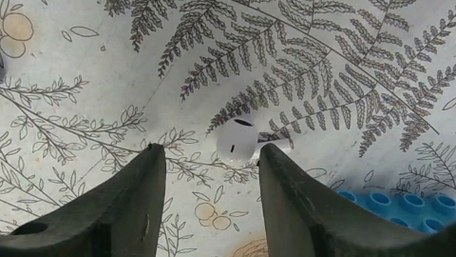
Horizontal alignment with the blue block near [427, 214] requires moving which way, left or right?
right
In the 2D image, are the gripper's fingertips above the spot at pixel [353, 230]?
yes
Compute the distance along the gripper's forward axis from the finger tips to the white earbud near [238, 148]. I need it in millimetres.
11 mm
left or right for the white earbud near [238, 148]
right
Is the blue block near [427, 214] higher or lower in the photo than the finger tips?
lower
